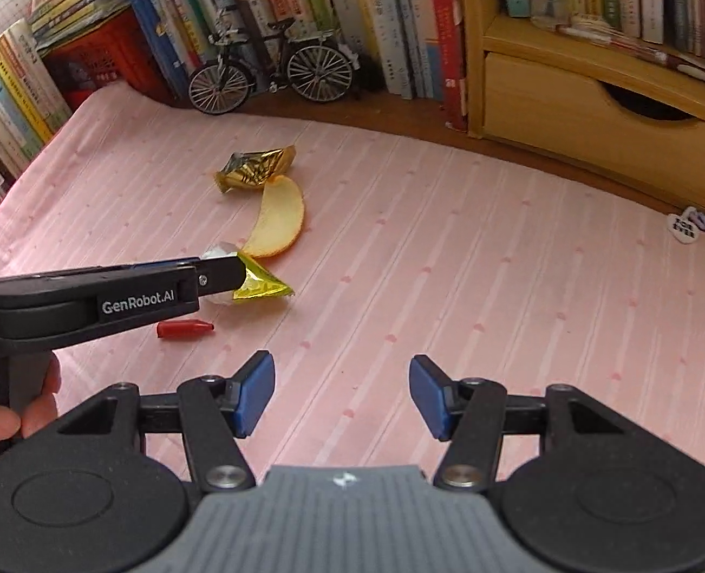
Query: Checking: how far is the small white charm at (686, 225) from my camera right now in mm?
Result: Looks like 216 millimeters.
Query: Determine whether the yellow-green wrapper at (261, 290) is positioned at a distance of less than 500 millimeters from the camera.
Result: Yes.
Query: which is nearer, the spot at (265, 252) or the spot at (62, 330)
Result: The spot at (62, 330), I think.
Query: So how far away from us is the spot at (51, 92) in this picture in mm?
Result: Depth: 424 millimeters.
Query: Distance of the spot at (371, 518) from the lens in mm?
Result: It's roughly 50 millimeters from the lens.
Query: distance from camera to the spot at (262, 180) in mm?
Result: 294 millimeters or so.
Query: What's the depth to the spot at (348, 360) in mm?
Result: It's roughly 229 millimeters from the lens.
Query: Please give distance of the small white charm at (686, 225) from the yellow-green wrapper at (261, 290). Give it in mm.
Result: About 303 millimeters.
